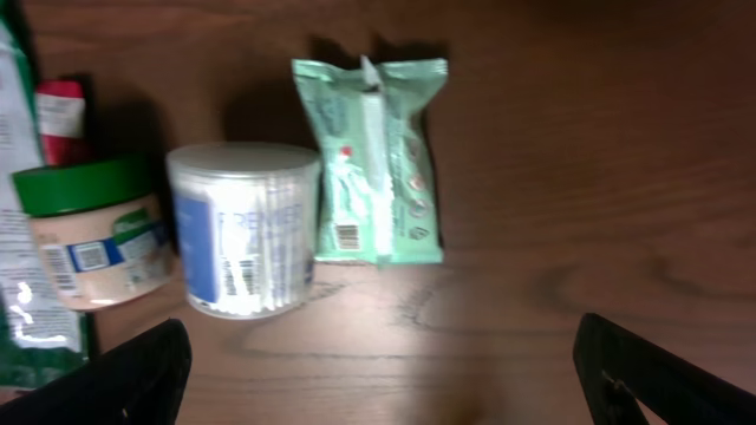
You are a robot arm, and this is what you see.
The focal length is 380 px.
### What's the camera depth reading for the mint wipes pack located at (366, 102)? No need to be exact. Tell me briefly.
Somewhere near 205 millimetres.

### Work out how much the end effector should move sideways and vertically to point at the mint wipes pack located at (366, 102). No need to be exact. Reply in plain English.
5 millimetres to the left and 39 millimetres up to line up with the mint wipes pack located at (366, 102).

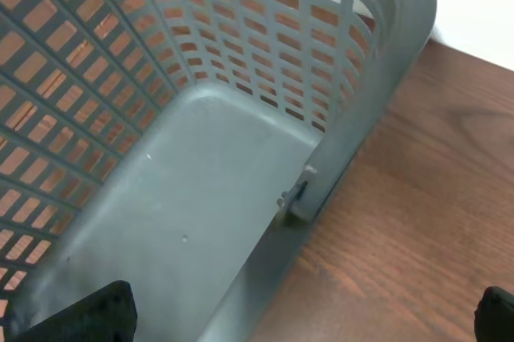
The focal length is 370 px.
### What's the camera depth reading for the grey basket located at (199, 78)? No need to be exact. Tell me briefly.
Somewhere near 457 millimetres.

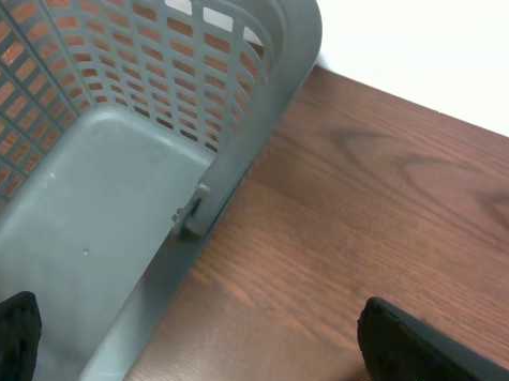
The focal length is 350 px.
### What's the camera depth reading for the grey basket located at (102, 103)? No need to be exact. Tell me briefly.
Somewhere near 459 millimetres.

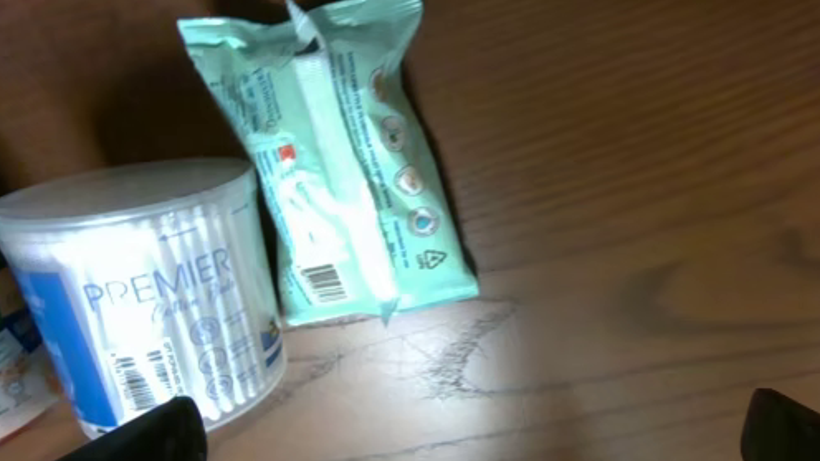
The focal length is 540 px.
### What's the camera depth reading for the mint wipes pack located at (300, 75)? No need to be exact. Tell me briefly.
Somewhere near 181 millimetres.

